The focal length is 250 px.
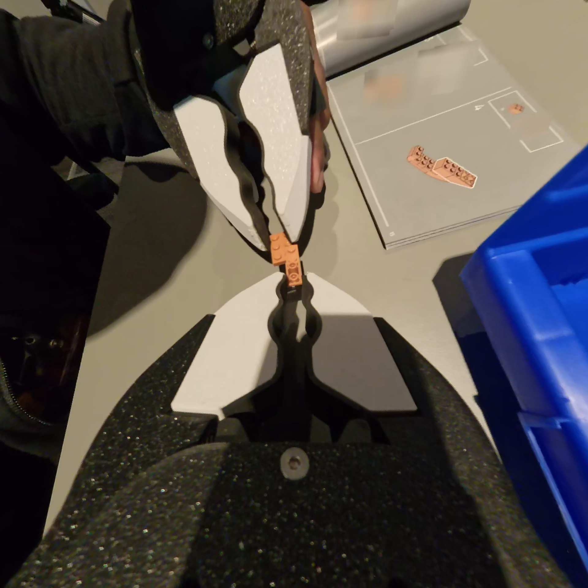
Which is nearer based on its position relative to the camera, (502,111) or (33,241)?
(502,111)

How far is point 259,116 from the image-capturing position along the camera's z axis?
0.128 m

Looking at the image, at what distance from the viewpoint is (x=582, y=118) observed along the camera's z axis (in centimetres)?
16.0

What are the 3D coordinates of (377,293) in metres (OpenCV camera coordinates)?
(0.052, 0.000, 0.155)

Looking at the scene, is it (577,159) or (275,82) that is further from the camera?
(275,82)

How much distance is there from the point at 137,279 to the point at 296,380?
0.161m

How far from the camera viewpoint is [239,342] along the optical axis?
3.27 inches

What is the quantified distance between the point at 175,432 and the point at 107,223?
12.52 inches

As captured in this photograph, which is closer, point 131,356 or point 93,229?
point 131,356

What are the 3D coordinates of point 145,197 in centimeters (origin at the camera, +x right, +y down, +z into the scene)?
(-14.9, -9.6, 24.6)

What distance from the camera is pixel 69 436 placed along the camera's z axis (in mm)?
173

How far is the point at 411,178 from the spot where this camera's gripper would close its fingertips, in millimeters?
112

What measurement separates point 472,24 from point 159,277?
34.5cm

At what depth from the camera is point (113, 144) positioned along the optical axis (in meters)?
0.267

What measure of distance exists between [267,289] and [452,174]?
152mm

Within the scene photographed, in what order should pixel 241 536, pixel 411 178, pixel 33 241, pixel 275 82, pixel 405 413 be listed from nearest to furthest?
1. pixel 241 536
2. pixel 405 413
3. pixel 275 82
4. pixel 411 178
5. pixel 33 241

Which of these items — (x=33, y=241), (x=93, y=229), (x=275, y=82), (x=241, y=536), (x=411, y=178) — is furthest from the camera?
(x=93, y=229)

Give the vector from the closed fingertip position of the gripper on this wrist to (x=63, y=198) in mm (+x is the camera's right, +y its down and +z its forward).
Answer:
(-225, -84, 98)

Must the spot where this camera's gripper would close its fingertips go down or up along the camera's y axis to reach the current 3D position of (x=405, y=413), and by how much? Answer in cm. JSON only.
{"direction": "down", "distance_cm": 4.0}

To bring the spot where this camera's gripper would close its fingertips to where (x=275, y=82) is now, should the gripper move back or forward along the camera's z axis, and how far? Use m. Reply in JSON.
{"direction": "back", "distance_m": 0.022}

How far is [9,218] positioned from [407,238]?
289 mm

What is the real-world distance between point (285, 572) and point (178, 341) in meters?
0.064

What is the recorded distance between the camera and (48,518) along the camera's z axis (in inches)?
6.14

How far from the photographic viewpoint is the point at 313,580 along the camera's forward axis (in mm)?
37

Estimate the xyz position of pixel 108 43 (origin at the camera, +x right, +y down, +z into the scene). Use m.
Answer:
(-0.159, -0.215, 0.212)

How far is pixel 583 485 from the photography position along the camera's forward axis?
0.074 meters

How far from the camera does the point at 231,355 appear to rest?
7.8 cm
